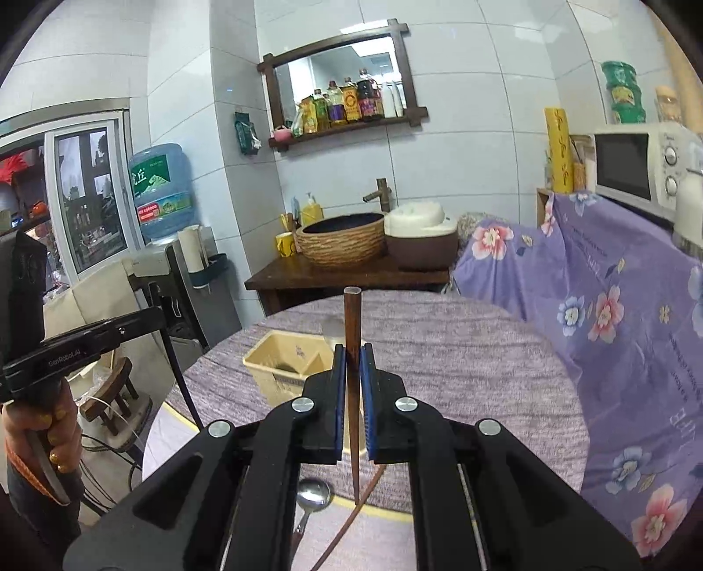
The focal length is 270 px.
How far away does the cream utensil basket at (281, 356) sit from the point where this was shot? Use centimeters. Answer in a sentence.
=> The cream utensil basket at (281, 356) is at a depth of 36.4 cm.
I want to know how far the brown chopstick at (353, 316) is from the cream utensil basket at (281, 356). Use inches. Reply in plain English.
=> Straight-line distance, the brown chopstick at (353, 316) to the cream utensil basket at (281, 356): 11.1 in.
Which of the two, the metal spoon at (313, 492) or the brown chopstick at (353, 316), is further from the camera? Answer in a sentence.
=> From the camera's viewpoint, the farther of the metal spoon at (313, 492) and the brown chopstick at (353, 316) is the metal spoon.
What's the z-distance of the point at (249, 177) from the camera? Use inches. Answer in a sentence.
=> Measured from the camera, the point at (249, 177) is 42.8 in away.
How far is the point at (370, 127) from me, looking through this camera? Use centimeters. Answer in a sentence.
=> Measured from the camera, the point at (370, 127) is 110.3 cm away.
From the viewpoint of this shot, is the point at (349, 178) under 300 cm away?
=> yes
